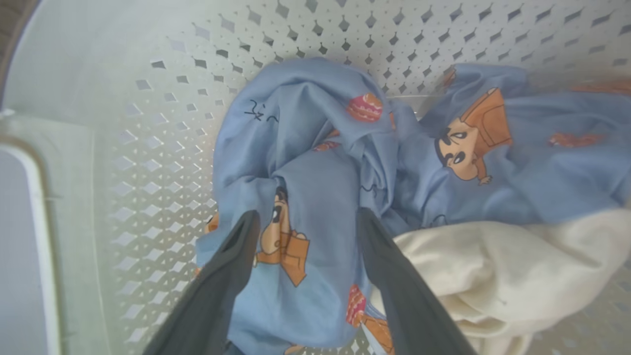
Q1. Could you estimate how far point (56,306) is from the camera?
[A] 15.6 centimeters [B] 23.2 centimeters
A1. [B]

Q2. Point (67,321) — depth?
[A] 33.1 centimeters [B] 67.6 centimeters [C] 23.1 centimeters [D] 47.3 centimeters
A2. [C]

Q3. What's the depth of point (58,296) in this frame?
[A] 46.9 centimeters [B] 23.1 centimeters [C] 32.9 centimeters [D] 66.8 centimeters
A3. [B]

Q4. what depth is point (51,147) at
[A] 103.9 centimeters [B] 22.8 centimeters [C] 10.7 centimeters [D] 48.7 centimeters
A4. [B]

Q5. Estimate the distance between the camera and point (45,292).
[A] 12.5 centimeters [B] 22.9 centimeters
A5. [B]

Q6. How long would a straight line from point (56,306) to point (67,321) be?
[A] 3.5 centimeters [B] 1.8 centimeters
A6. [B]

